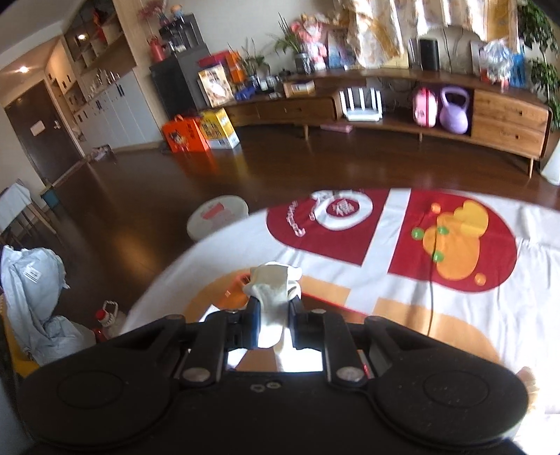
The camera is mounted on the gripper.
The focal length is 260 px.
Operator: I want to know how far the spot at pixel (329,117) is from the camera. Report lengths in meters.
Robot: 1.516 m
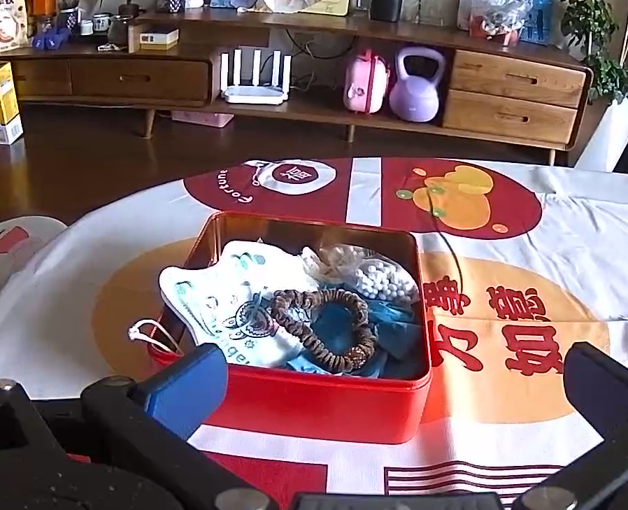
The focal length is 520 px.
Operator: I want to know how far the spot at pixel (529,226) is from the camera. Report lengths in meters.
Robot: 0.602 m
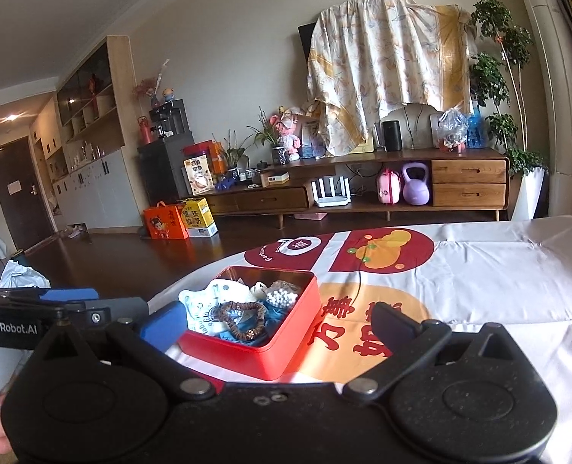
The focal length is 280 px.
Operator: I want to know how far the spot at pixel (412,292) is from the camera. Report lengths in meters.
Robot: 0.446 m
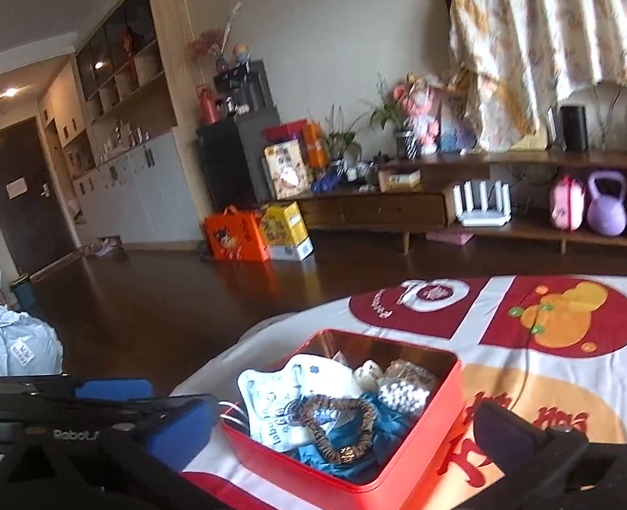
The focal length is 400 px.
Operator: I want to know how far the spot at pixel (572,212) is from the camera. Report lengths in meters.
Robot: 1.435 m
